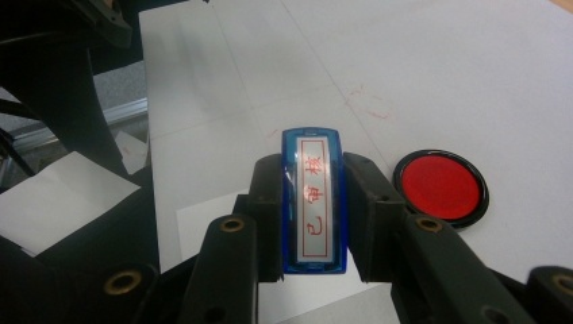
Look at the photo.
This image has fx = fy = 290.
Q: Which is nearer to the camera, would you say: point (306, 124) or the blue stamp at pixel (314, 203)?
A: blue stamp at pixel (314, 203)
Q: Please tell me the depth of point (477, 165) as seen from the camera. In centimeters, please.
A: 24.4
Q: Point (256, 120) or point (288, 182), farther from camera?
A: point (256, 120)
Q: Which is nearest the camera out of point (430, 27) and point (215, 118)?
A: point (215, 118)
Q: what's the real distance the blue stamp at pixel (314, 203) to point (256, 120)
In centimeters, please.
A: 21.3
